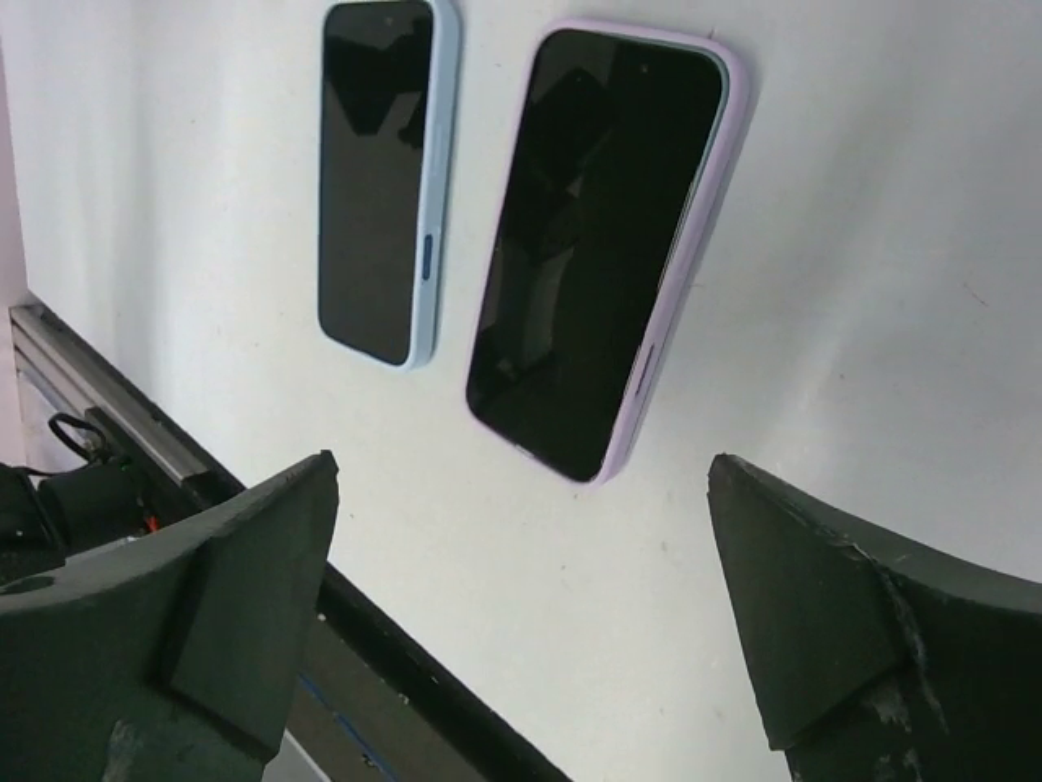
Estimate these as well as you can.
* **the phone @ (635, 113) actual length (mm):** 147
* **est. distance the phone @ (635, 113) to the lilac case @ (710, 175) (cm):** 3.0
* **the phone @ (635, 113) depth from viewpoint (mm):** 193
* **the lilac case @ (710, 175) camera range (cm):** 18.8
